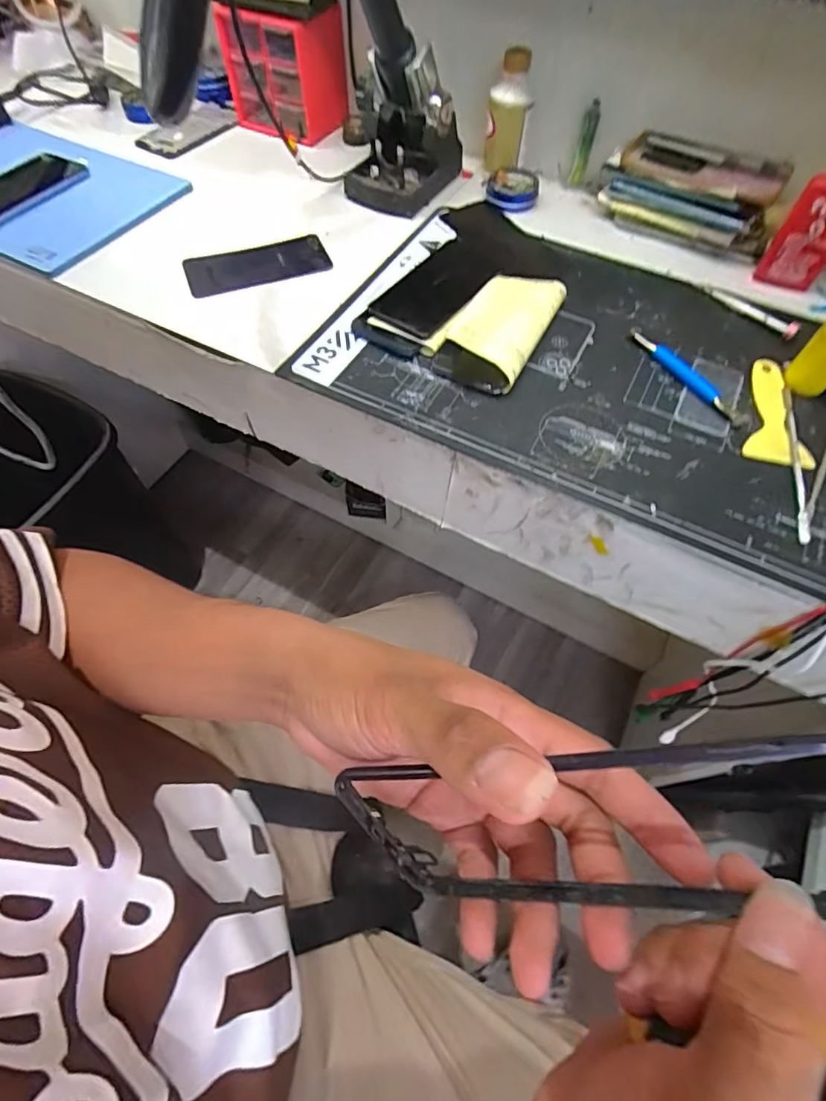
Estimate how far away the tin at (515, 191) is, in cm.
62.3
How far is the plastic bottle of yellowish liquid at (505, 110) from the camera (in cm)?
60.6
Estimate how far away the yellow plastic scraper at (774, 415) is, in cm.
44.5
